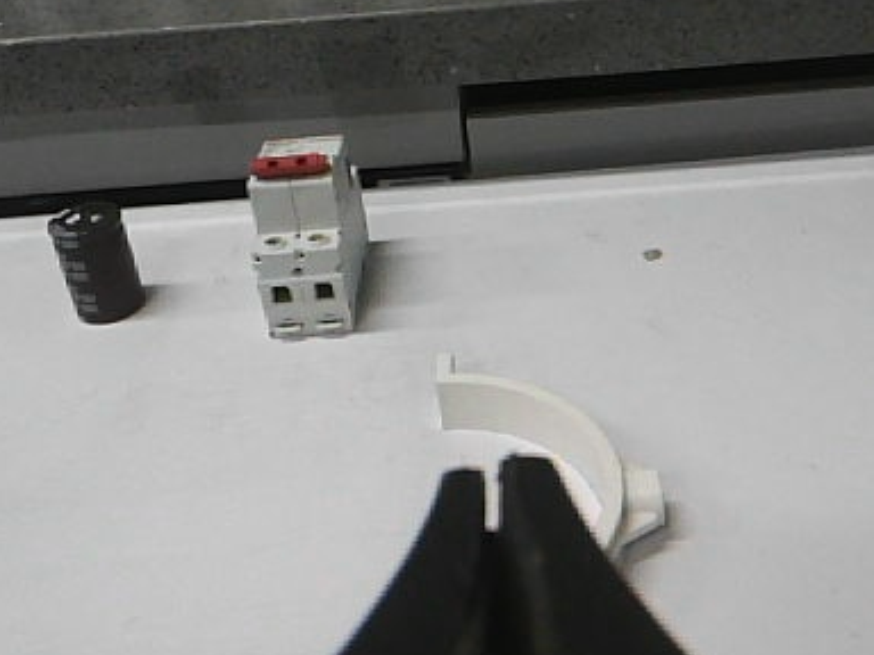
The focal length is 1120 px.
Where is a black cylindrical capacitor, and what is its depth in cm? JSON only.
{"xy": [92, 242], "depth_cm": 47.8}
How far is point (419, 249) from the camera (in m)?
0.529
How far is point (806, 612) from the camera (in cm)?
32.1
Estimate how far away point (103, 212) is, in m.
0.487
